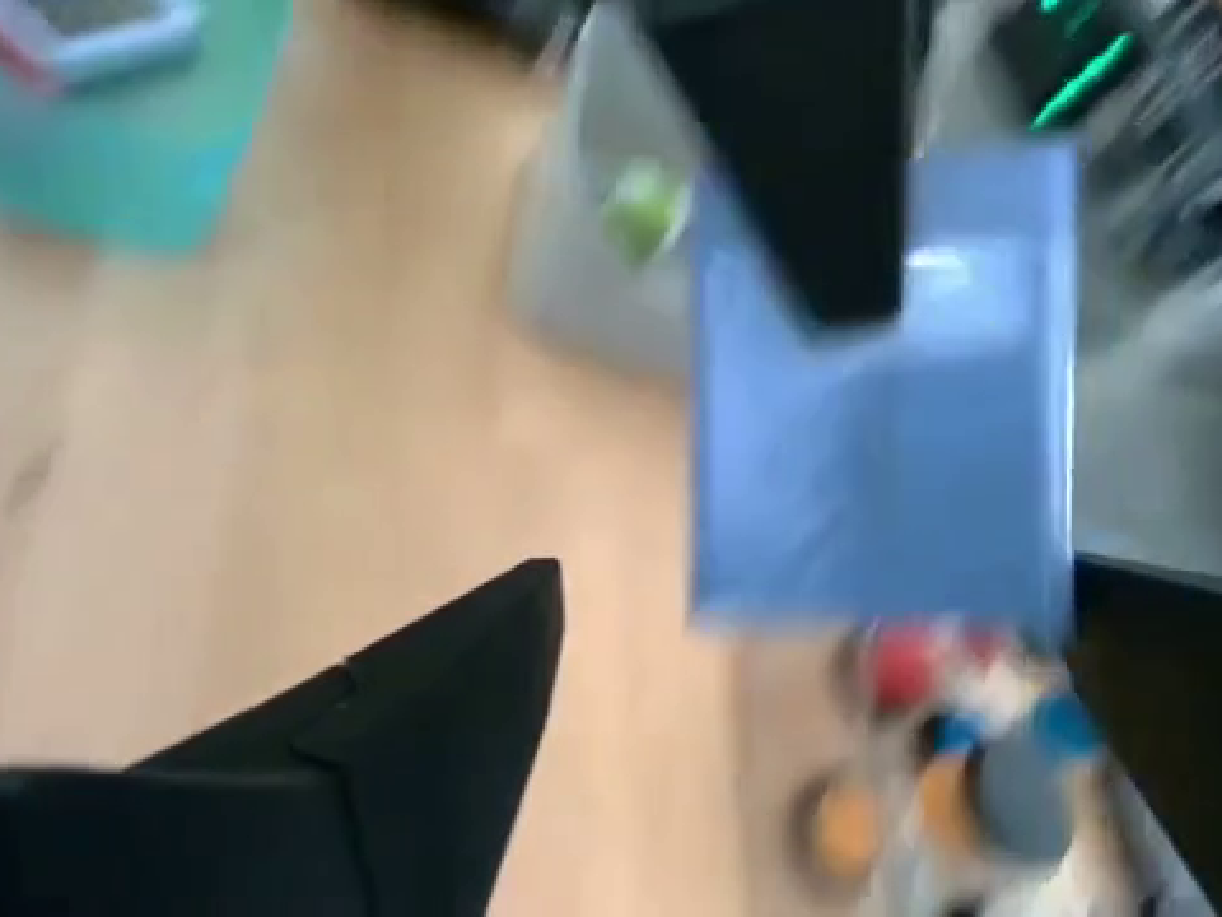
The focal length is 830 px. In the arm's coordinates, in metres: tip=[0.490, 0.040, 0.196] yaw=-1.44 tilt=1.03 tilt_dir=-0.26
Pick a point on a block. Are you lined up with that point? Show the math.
Block: pixel (882, 406)
Going straight down, the gripper lands at: (818, 595)
Error right in the picture ≈ -0.006 m, ignoring height (the point only appears right of the landing spot because of the viewpoint)
Error up in the picture ≈ 0.015 m
Picture right, in the arm's axes = (cos(yaw), sin(yaw)) = (cos(-1.44), sin(-1.44)) = (0.130, -0.991)
Picture up, in the arm's axes = (-sin(yaw), cos(yaw)) = (0.991, 0.130)
Move = error right * picture right + error up * picture up = -0.006 * (0.130, -0.991) + 0.015 * (0.991, 0.130) = (0.014, 0.008) m
Goal = tip + move = (0.490, 0.040) + (0.014, 0.008) = (0.504, 0.048) m
Length of the move = sqrt(0.014^2 + 0.008^2) = 0.016 m
Lined up (within 0.02 m)? 0.016 < 0.02, so yes
